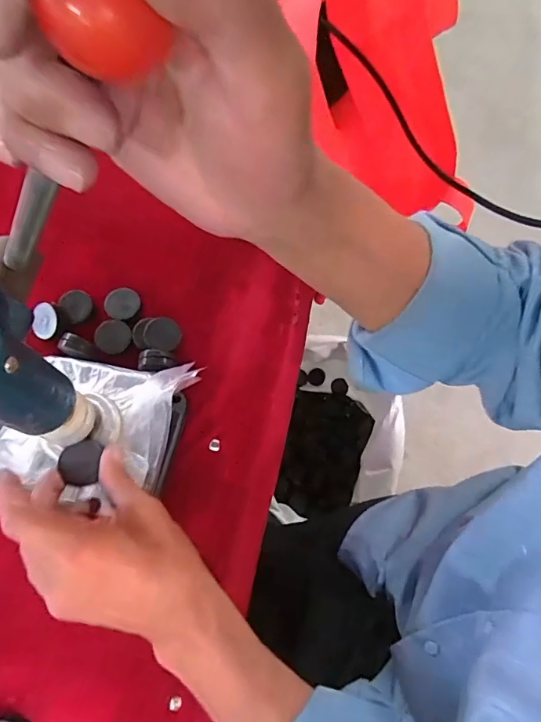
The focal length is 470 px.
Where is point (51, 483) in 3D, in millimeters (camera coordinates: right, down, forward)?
(-151, 84, 322)

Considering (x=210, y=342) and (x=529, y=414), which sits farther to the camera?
(x=210, y=342)

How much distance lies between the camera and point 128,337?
43.1 cm

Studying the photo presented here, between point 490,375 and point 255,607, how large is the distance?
312 millimetres

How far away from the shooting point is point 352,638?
0.446 m

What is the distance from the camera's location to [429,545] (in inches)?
18.61

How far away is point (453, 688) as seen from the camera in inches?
15.03

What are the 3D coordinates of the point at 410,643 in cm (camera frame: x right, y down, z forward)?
(12.1, 24.5, 40.4)

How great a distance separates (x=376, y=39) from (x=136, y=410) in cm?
37.5

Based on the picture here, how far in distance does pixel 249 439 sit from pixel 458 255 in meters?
0.234

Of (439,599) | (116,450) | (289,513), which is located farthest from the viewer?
(289,513)

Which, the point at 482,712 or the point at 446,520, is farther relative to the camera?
the point at 446,520

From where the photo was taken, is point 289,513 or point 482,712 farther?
point 289,513

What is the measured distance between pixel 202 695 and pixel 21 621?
0.169 metres

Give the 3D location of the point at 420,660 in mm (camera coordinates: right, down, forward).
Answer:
(128, 255, 397)

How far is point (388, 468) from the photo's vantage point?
716 mm

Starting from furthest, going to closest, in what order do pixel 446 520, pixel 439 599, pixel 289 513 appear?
1. pixel 289 513
2. pixel 446 520
3. pixel 439 599

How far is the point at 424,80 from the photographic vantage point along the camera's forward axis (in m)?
0.401

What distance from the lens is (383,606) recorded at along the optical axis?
47.1 centimetres

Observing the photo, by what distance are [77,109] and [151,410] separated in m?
0.265

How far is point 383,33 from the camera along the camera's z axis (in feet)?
1.306

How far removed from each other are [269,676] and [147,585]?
92 millimetres

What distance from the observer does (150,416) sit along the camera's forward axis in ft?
1.206
